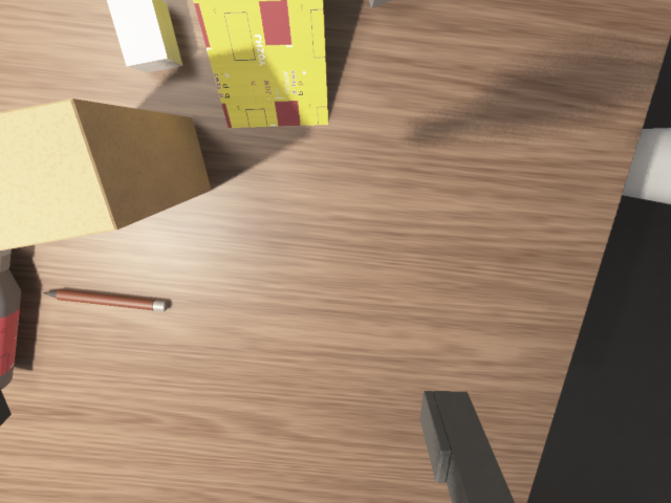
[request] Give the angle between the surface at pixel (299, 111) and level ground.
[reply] 35 deg
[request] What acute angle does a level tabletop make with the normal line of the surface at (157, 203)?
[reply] 0 deg
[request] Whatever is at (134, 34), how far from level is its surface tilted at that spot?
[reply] 0 deg
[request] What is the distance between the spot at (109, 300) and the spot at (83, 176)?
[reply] 0.19m
